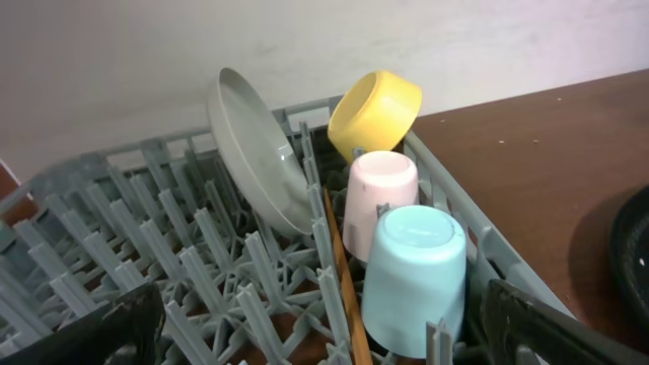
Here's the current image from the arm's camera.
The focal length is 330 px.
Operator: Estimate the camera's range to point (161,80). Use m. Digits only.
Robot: 0.544
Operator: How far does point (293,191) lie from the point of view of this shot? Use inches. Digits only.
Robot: 15.4
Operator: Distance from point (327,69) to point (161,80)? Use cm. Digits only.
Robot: 27.6
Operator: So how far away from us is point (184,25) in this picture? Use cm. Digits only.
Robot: 50.7
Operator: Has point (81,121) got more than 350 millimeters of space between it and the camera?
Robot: yes
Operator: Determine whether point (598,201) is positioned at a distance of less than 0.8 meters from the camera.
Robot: yes
